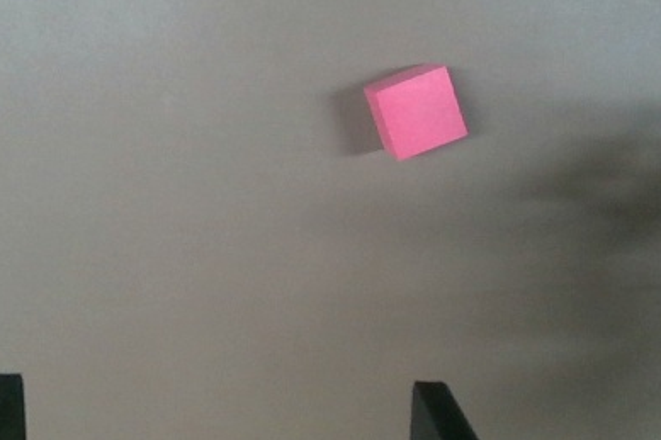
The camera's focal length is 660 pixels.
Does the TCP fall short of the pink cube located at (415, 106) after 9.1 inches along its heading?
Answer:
yes
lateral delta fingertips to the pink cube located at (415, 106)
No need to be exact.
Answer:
My estimate is 5 inches to the right.
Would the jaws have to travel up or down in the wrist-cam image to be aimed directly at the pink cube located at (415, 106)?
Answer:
Head up to aim at the pink cube located at (415, 106).
